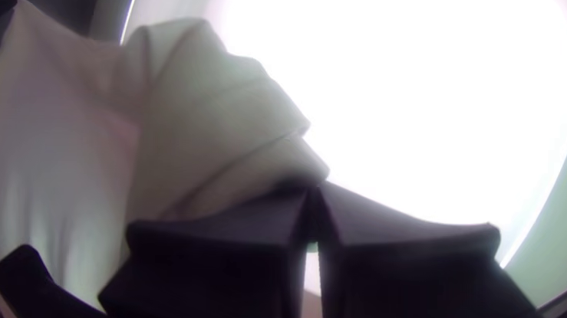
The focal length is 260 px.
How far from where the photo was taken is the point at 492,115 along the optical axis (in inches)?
22.00

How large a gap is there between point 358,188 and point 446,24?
556 millimetres

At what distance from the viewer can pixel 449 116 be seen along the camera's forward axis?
61.6cm

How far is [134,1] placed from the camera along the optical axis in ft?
3.342

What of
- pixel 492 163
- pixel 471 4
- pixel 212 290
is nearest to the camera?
pixel 212 290

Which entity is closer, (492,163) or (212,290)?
(212,290)

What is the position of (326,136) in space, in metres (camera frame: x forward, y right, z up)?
(0.783, 0.129, 0.066)

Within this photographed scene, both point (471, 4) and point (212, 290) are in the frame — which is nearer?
point (212, 290)

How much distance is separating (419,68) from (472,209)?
468 mm

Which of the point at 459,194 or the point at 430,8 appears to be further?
the point at 459,194

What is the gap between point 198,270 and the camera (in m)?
0.042

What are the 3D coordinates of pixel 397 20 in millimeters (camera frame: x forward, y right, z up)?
(601, 308, 376)

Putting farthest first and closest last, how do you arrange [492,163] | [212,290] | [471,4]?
[492,163], [471,4], [212,290]

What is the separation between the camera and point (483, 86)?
0.549 meters

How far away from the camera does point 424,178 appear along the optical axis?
2.276ft

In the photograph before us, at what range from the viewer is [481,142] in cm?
59.3

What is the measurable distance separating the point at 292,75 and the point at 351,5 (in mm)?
277

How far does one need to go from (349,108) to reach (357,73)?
10.5cm

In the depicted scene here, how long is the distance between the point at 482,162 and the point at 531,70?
0.321 meters

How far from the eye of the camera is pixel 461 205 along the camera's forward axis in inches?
26.18

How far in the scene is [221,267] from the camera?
41 millimetres

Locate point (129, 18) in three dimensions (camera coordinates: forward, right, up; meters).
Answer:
(1.056, -0.834, 0.676)

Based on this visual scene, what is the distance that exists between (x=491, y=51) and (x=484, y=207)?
473 mm
